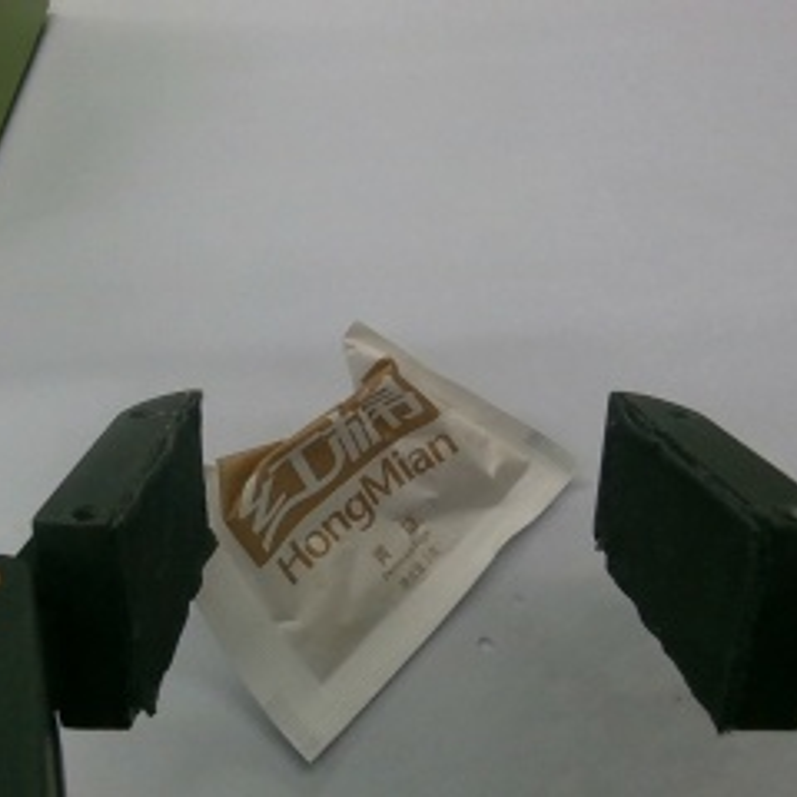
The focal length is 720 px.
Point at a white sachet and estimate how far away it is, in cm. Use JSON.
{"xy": [373, 532], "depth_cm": 12.5}
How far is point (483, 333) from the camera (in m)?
0.158
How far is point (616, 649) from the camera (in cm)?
11.8
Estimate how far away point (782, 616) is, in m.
0.068
